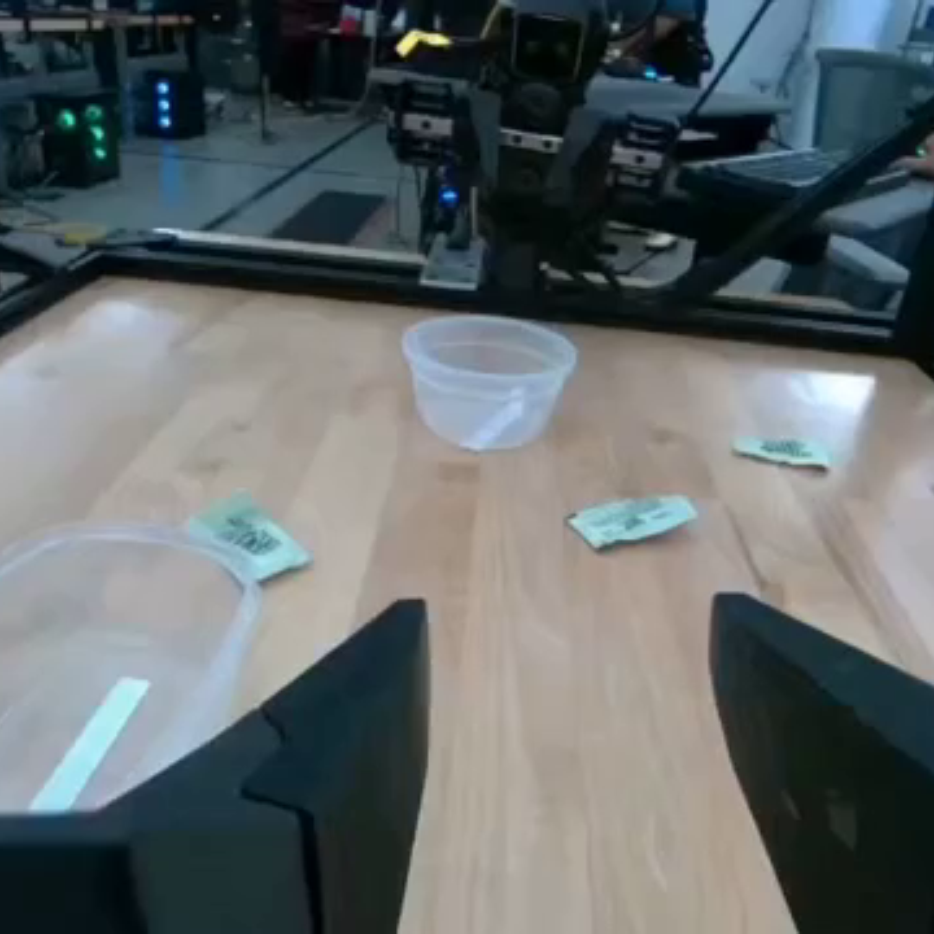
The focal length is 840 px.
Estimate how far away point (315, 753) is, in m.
0.066
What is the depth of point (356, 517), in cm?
43.5
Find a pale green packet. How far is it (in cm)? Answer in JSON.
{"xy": [229, 522], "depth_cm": 41.9}
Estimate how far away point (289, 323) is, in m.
0.676
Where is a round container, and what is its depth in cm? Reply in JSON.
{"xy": [476, 403], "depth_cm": 50.1}
